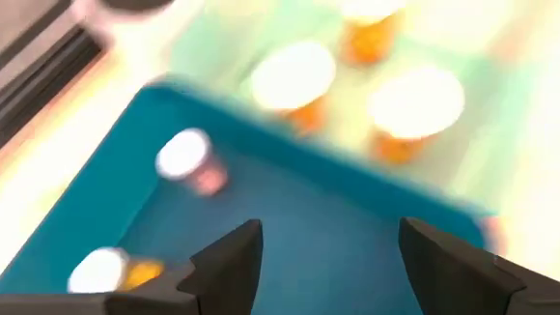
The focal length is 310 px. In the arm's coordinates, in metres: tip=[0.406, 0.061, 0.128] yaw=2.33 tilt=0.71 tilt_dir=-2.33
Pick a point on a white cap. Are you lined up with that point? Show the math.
White cap: pixel (294, 75)
Spot straight below the gripper: (322, 265)
Error right in the picture ~ -0.017 m
Error up in the picture ~ 0.120 m
Picture right, in the arm's axes = (cos(yaw), sin(yaw)) = (cos(2.33), sin(2.33)) = (-0.688, 0.725)
Picture up, in the arm's axes = (-sin(yaw), cos(yaw)) = (-0.725, -0.688)
Move = error right * picture right + error up * picture up = -0.017 * (-0.688, 0.725) + 0.120 * (-0.725, -0.688) = (-0.075, -0.095) m
Goal = tip + move = (0.406, 0.061) + (-0.075, -0.095) = (0.331, -0.034) m
Length of the move = sqrt((-0.075)**2 + (-0.095)**2) = 0.121 m
Lined up (within 0.02 m)? 0.121 >= 0.02, so no
